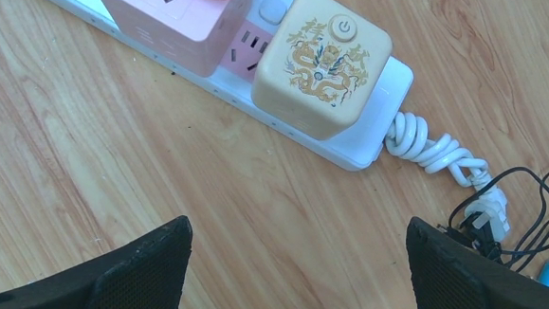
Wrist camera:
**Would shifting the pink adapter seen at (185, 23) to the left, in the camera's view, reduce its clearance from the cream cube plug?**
no

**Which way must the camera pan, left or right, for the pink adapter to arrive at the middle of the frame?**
left

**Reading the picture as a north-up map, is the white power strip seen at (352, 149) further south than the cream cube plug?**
yes

